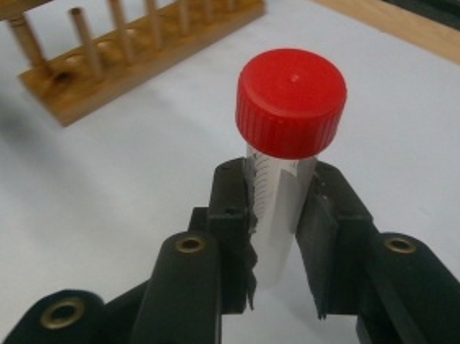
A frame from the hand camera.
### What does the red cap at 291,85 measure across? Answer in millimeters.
16

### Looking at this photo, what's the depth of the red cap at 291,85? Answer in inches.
2.1

